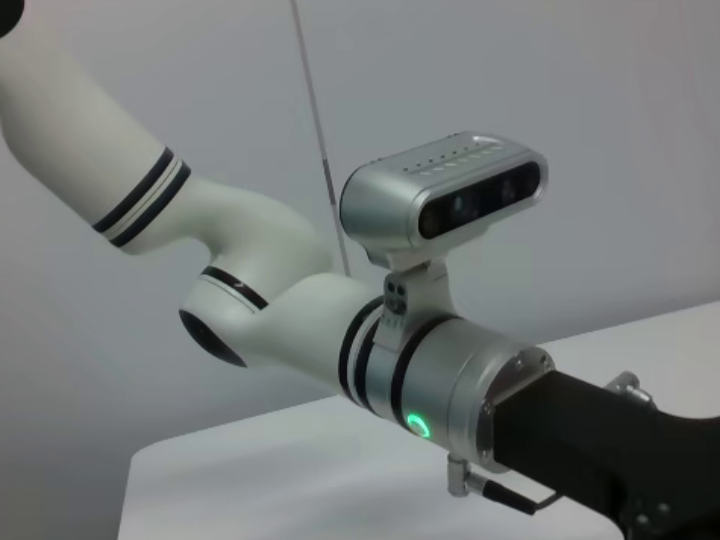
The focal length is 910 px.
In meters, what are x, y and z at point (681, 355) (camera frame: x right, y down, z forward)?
(0.276, 0.074, 0.799)

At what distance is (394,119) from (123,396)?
361mm

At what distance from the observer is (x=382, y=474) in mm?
682

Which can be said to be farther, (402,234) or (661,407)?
(661,407)

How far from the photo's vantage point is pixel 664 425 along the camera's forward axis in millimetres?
392

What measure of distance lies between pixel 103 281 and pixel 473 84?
387 mm

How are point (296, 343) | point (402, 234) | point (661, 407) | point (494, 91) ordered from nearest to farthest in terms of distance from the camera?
point (402, 234), point (296, 343), point (661, 407), point (494, 91)

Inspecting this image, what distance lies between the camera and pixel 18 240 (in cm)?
81.5

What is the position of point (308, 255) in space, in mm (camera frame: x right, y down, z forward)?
(-32, -9, 569)

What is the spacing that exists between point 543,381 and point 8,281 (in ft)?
1.823

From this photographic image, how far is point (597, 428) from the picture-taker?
15.86 inches

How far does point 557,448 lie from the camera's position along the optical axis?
40.8cm

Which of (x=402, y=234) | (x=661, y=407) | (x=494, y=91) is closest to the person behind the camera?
(x=402, y=234)

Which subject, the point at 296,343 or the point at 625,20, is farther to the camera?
the point at 625,20

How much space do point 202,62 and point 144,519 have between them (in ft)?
1.292

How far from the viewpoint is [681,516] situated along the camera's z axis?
361 millimetres

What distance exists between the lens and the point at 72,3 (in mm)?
792

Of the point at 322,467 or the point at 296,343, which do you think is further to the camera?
the point at 322,467

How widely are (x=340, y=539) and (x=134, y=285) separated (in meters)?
0.347

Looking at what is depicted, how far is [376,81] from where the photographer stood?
0.847 metres

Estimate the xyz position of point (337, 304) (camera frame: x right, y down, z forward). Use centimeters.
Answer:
(-1.3, 1.9, 51.5)

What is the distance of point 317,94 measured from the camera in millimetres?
840

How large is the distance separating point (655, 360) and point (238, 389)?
1.240ft
